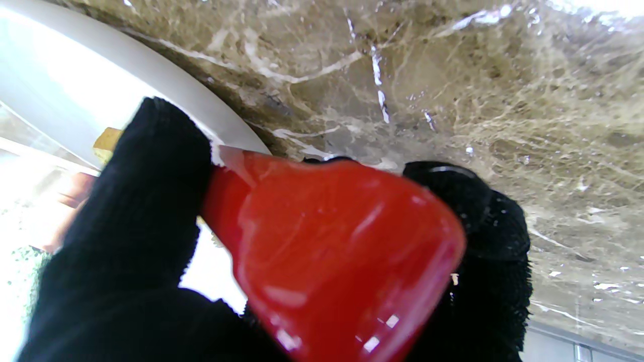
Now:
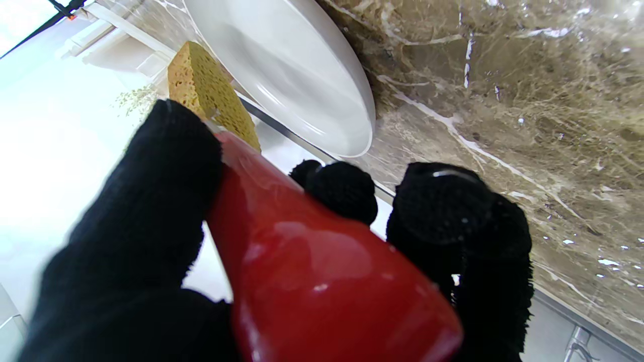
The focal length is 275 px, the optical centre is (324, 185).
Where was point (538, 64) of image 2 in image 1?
[477, 69]
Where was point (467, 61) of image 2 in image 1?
[378, 88]
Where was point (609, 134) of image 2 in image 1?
[592, 144]
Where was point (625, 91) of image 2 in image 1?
[608, 81]
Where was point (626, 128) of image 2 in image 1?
[615, 132]
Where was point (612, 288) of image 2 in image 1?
[612, 309]
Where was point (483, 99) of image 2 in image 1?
[414, 133]
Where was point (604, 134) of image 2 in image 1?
[584, 145]
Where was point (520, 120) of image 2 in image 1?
[468, 150]
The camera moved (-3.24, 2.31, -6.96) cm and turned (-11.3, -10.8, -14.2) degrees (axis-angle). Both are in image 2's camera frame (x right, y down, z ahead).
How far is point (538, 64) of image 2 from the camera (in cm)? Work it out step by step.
Match in image 1: (477, 69)
Lens distortion: small
Without the rotation = (477, 69) rotated by (11.3, 10.8, 14.2) degrees = (616, 36)
Disparity in x = 616 - 538 = 78 px
Pixels from centre = 616 - 324 = 292 px
Depth = (focal length · move right - pixels from centre · move ahead) / disparity = (275 · (-3.24) - 292 · (-6.96)) / 78 = (-891 - (-2032.32)) / 78 = 1141.32 / 78 = 14.6 cm
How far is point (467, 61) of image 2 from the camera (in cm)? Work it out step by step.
Match in image 1: (378, 88)
Lens distortion: small
Without the rotation = (378, 88) rotated by (11.3, 10.8, 14.2) degrees = (476, 39)
Disparity in y = 39 - 61 = -22 px
Pixels from centre = 39 - 185 = -146 px
Depth = (focal length · move down - pixels from centre · move ahead) / disparity = (275 · 2.31 - (-146) · (-6.96)) / (-22) = (635.25 - 1016.16) / (-22) = -380.91 / (-22) = 17.3 cm
